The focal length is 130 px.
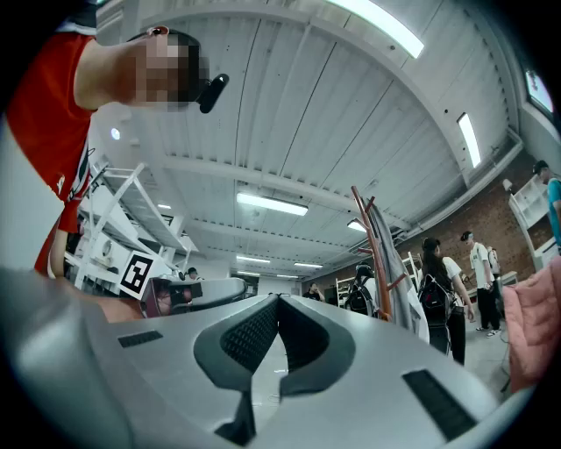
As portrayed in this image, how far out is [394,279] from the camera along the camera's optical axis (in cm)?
45.5

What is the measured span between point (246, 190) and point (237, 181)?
245 millimetres

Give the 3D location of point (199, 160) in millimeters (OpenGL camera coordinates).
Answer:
(-1293, 1009, -1792)

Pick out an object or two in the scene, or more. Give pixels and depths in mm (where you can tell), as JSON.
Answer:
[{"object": "grey garment", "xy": [405, 281]}, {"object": "stand", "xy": [376, 255], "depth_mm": 505}]

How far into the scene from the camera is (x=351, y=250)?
4.184 meters

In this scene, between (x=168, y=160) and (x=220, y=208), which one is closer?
(x=168, y=160)

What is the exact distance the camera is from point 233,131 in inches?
57.71

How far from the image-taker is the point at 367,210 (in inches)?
24.23

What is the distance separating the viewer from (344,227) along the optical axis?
10.862 ft

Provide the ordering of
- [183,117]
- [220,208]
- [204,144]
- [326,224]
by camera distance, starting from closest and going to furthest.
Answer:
[183,117] → [204,144] → [220,208] → [326,224]

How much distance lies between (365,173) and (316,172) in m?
0.841

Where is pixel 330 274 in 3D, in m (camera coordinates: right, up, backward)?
(2.024, -2.050, -5.010)

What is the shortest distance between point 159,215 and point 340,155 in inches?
102.35

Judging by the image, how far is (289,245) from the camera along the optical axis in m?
4.125

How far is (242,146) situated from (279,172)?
67.9 cm

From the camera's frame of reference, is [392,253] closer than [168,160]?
Yes

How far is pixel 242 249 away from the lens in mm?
4551

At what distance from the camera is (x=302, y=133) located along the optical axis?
4.904ft
